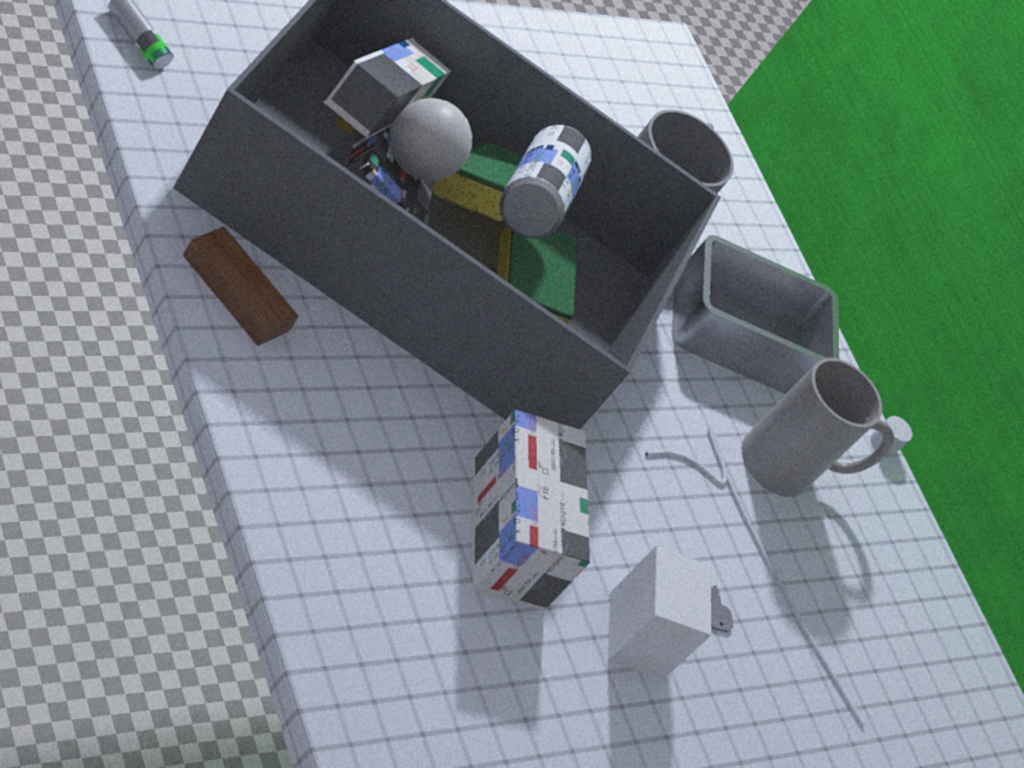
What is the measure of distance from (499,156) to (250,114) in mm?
281

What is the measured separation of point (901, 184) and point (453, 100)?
20.91 inches

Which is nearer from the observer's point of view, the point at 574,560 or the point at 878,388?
the point at 574,560

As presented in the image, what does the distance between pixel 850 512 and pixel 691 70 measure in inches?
20.86

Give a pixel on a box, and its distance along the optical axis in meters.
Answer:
(530,511), 1.517 meters

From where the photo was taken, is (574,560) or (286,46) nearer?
(574,560)

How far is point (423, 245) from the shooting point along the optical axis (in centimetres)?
158.4

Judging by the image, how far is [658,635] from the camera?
60.51 inches

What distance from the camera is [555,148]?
5.519 ft

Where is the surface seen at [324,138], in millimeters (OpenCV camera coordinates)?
(-162, -212, 1756)

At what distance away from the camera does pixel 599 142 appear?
178.1 centimetres

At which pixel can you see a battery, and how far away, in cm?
(141, 33), 170.3 cm

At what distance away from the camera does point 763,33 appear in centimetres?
370.9

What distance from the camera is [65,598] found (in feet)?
7.648

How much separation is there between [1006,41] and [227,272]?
833 mm

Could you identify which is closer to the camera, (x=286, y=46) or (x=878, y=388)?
(x=286, y=46)

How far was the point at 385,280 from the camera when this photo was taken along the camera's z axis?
162.0 centimetres

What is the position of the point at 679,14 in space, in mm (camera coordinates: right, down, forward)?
(298, -656, 3616)

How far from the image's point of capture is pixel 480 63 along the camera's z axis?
5.825ft
